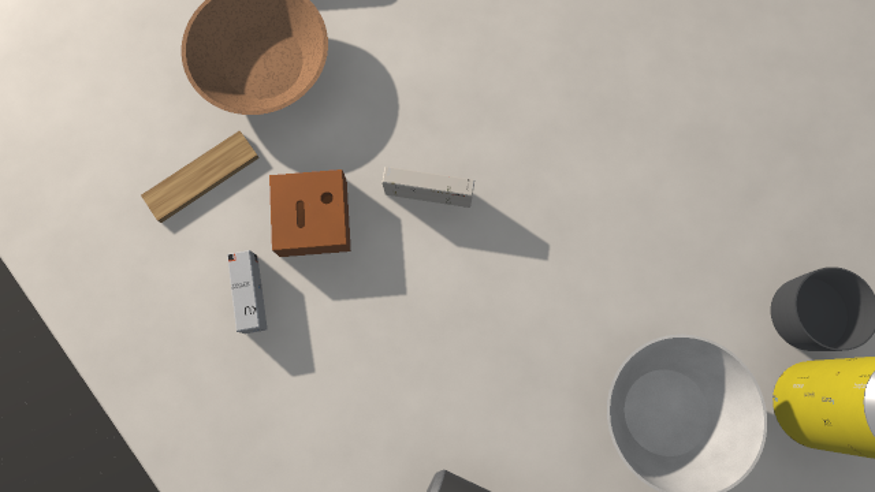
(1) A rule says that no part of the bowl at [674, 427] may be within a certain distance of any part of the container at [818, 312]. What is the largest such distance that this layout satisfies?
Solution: Around 5.6 centimeters
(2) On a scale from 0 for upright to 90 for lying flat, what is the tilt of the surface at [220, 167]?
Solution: Around 89°
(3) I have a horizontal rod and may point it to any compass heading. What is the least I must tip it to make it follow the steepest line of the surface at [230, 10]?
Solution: Around 50°
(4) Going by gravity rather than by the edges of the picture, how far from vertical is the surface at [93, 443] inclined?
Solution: Around 90°
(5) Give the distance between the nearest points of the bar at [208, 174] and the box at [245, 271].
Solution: Around 6.2 centimeters
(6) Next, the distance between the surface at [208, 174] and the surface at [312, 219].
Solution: Around 10.2 centimeters
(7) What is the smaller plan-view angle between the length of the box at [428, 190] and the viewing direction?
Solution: Around 82°
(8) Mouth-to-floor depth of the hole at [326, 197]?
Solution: Around 1.1 centimeters
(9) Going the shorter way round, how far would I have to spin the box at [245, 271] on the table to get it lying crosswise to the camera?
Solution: Around 80°
